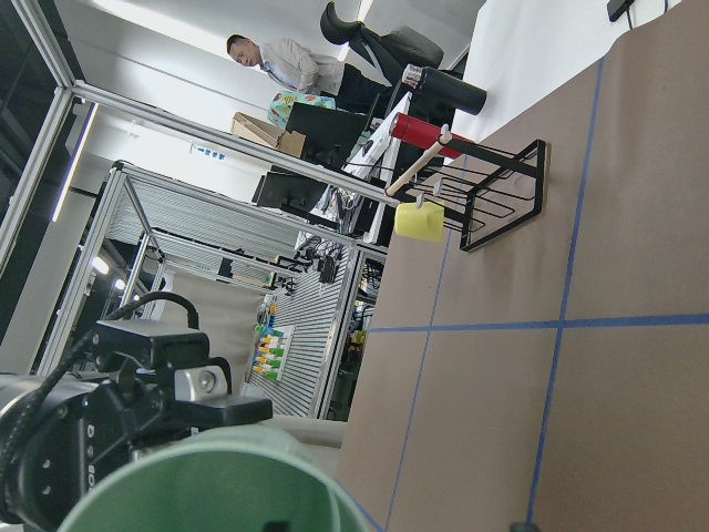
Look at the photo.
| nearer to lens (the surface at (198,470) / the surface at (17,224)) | the surface at (198,470) |
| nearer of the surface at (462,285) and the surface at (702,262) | the surface at (702,262) |
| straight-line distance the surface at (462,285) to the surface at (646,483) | 51.7 cm |
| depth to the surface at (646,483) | 48.1 cm |
